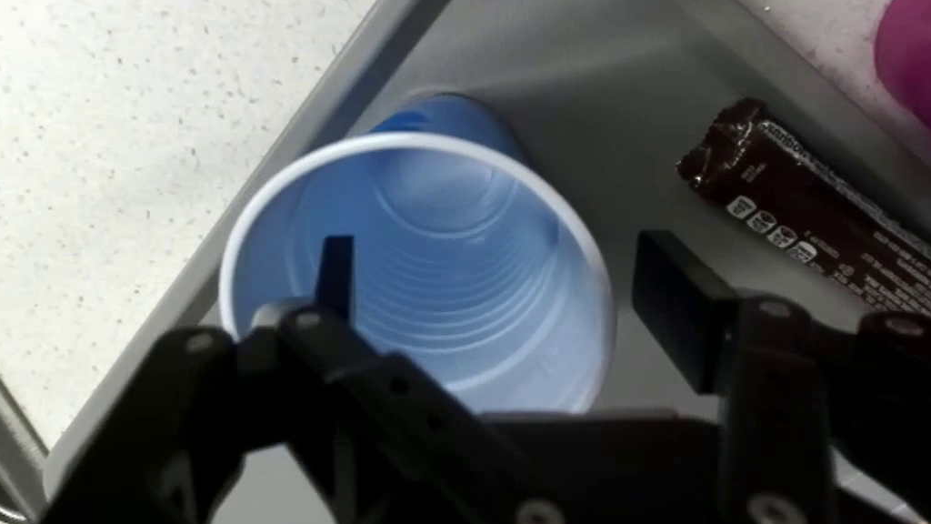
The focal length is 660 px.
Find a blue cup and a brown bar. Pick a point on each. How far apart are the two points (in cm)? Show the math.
Blue cup: at (483, 285), depth: about 23.4 cm
Brown bar: at (750, 168), depth: about 22.4 cm
Difference across the image: about 9.8 cm
Depth difference = 23.4 - 22.4 = 1.0 cm
Straight-line distance = sqrt(difference across the image^2 + depth difference^2) = sqrt(9.8^2 + 1.0^2) = 9.9 cm
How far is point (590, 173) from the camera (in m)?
0.26
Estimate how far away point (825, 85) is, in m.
0.22
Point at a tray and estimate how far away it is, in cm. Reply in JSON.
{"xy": [547, 14], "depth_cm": 23.6}
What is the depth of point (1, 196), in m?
0.31
